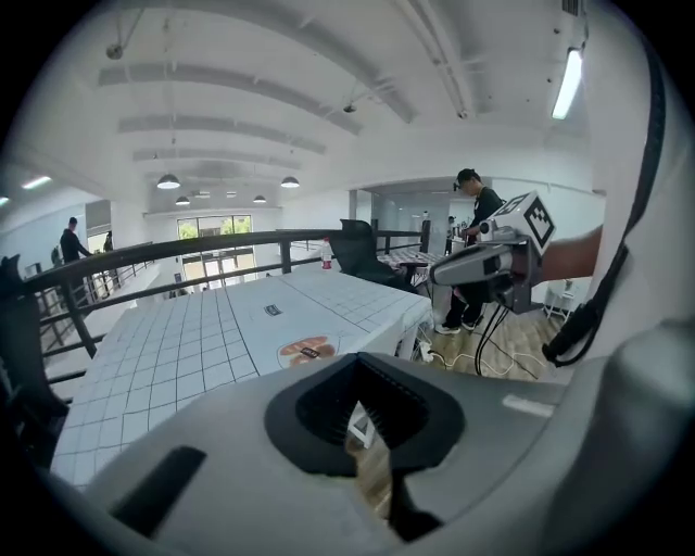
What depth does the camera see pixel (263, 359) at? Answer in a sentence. I'd estimate 0.34 metres.
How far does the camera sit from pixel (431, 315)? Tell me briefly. Looks like 0.73 metres.
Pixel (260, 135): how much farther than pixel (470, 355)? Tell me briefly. Roughly 1.78 metres.
